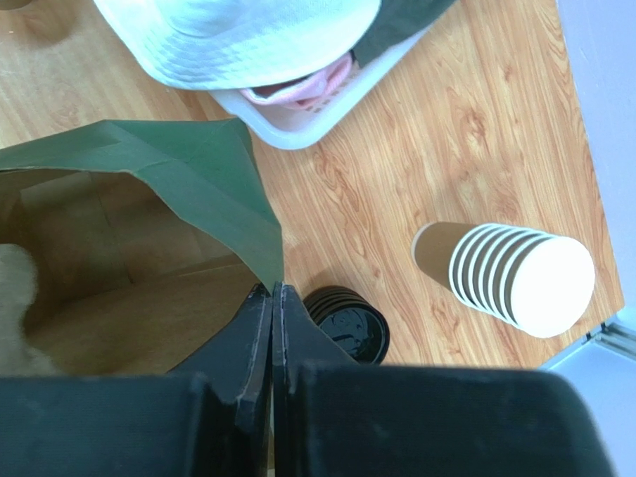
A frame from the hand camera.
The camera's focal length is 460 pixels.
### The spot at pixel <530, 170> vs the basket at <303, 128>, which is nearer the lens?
basket at <303, 128>

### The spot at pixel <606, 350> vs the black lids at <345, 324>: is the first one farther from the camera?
Yes.

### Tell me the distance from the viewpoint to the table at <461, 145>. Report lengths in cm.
55

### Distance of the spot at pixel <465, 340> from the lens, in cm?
61

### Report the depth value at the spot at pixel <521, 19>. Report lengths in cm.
54

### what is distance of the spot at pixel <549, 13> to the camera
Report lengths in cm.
56

